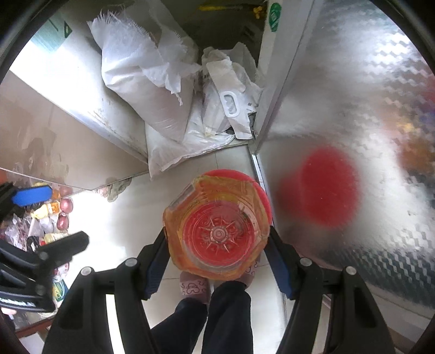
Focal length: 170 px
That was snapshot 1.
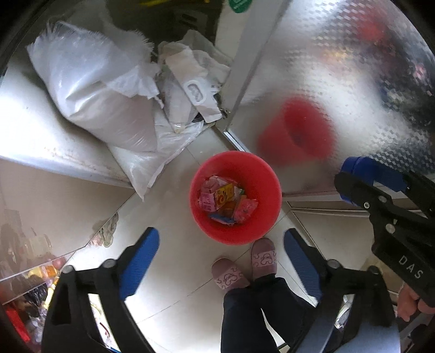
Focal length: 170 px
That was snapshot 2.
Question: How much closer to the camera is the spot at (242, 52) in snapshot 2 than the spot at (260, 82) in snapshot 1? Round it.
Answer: 7 cm

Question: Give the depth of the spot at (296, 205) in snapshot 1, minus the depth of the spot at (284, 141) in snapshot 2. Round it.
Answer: -5 cm

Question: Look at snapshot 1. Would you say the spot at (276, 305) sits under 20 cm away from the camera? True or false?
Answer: false

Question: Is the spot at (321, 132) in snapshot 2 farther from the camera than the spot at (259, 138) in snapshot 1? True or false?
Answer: false

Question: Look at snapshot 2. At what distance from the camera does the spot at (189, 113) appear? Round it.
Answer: 42 cm

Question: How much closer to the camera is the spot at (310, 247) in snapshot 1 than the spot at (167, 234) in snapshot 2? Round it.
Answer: 30 cm

